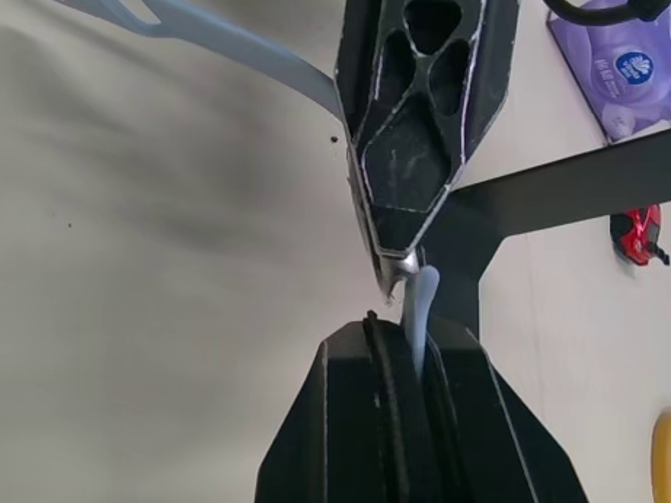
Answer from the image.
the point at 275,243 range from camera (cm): 18
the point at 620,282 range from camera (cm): 43
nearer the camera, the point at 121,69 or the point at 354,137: point at 354,137
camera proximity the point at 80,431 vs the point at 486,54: point at 486,54
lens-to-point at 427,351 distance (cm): 8
